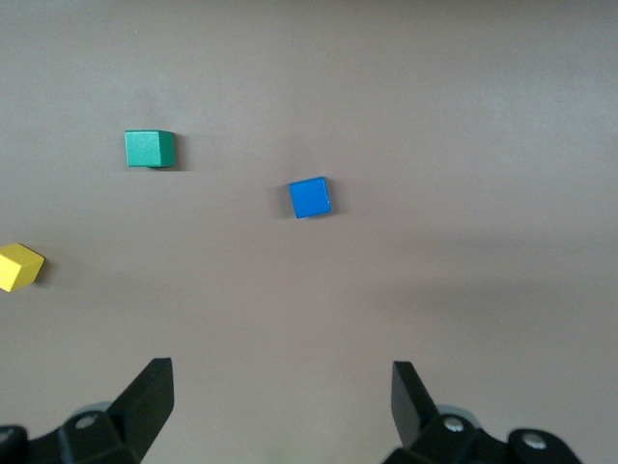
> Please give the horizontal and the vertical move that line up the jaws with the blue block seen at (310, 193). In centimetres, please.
right: 1.3, up: 7.3
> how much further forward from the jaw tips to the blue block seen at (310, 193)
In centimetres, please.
36.3
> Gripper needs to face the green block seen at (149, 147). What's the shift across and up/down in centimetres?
left: 20.6, up: 13.6
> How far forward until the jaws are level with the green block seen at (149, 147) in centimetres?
36.1
